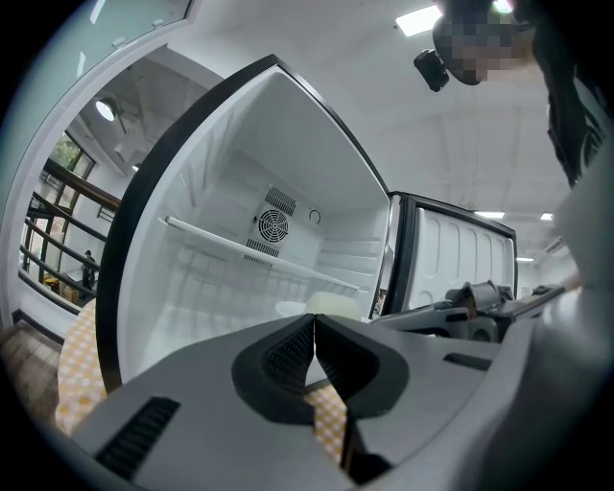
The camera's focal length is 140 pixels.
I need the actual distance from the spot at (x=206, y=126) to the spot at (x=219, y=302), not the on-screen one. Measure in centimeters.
I get 31.7cm.
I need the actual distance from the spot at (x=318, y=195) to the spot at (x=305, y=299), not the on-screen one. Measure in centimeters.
I get 31.5cm.
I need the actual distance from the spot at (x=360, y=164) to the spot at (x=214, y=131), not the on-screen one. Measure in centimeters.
I get 26.1cm.
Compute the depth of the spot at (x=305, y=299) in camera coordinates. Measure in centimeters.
About 42.4cm from the camera.
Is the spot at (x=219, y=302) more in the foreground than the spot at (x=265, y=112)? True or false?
False
